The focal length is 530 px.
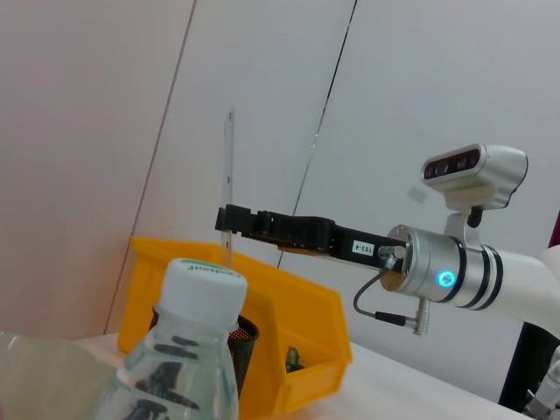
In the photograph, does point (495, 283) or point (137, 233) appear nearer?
point (495, 283)

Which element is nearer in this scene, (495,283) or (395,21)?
(495,283)

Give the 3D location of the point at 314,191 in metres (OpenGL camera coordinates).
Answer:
(0.073, 0.038, -0.953)

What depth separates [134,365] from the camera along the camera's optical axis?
195 millimetres

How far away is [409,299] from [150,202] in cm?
48.1

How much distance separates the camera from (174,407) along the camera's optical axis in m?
0.186

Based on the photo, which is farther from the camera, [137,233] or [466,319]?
[466,319]

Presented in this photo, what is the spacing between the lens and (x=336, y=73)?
946mm

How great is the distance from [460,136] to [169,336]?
76.5 cm

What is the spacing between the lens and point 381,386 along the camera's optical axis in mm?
707

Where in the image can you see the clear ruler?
(229, 179)

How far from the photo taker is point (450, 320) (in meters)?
0.858

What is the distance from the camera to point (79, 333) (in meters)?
0.573

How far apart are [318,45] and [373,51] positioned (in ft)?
0.375

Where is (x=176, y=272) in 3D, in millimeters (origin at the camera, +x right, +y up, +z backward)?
(-35, -22, -194)

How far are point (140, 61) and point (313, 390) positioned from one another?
0.366 m

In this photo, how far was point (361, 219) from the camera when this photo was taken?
3.015 feet

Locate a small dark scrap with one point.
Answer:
[290, 357]

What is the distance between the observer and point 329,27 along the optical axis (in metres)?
0.882
